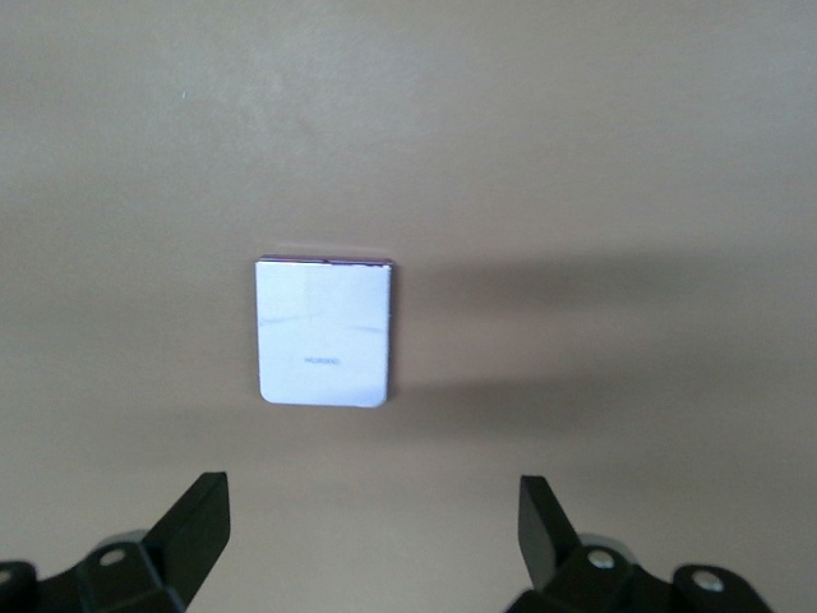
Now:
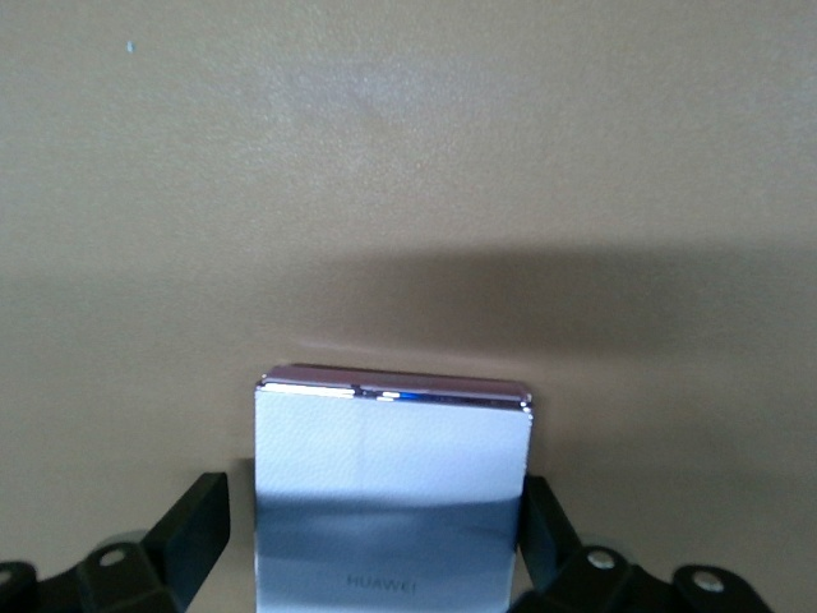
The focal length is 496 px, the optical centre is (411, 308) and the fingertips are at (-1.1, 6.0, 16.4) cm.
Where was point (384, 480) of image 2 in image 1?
[320, 307]
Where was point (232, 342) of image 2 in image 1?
[241, 245]
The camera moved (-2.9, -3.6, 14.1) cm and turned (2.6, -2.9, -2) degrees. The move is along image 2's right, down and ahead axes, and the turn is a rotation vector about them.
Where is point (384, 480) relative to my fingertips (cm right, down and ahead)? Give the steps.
Match in image 1: (320, 307)
Lens distortion: small
Corrected for the turn = (320, 307) rotated by (-2.6, 2.9, 2) degrees = (345, 327)
Parallax in y = 327 - 480 = -153 px
Pixels from centre = 327 - 308 = 19 px
Depth = (focal length × move down - pixels from centre × move ahead) / parallax = (496 × (-3.6) - 19 × 14.1) / (-153) = (-1785.6 - 267.9) / (-153) = -2053.5 / (-153) = 13.4 cm
Right of the camera = (x - centre x) × depth / focal length = (384 - 411) × 13.4 / 496 = -0.7 cm
Down from the camera = (y - centre y) × depth / focal length = (480 - 308) × 13.4 / 496 = 4.6 cm
Offset = (right, down, depth) - fingertips = (-0.7, 4.6, 13.4) - (-1.1, 6.0, 16.4) = (0.4, -1.4, -3.0) cm
Is that point where the fingertips would close? maybe
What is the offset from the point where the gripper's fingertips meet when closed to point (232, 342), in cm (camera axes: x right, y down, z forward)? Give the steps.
Match in image 1: (241, 245)
Lens distortion: small
Corrected for the turn = (241, 245) rotated by (-2.6, 2.9, 2) degrees = (271, 263)
Parallax in y = 263 - 342 = -79 px
Pixels from centre = 263 - 308 = -45 px
Depth = (focal length × move down - pixels from centre × move ahead) / parallax = (496 × (-3.6) - (-45) × 14.1) / (-79) = (-1785.6 - (-634.5)) / (-79) = -1151.1 / (-79) = 14.6 cm
Right of the camera = (x - centre x) × depth / focal length = (232 - 411) × 14.6 / 496 = -5.3 cm
Down from the camera = (y - centre y) × depth / focal length = (342 - 308) × 14.6 / 496 = 1.0 cm
Offset = (right, down, depth) - fingertips = (-5.3, 1.0, 14.6) - (-1.1, 6.0, 16.4) = (-4.2, -5.0, -1.8) cm
Is that point where the fingertips would close? no
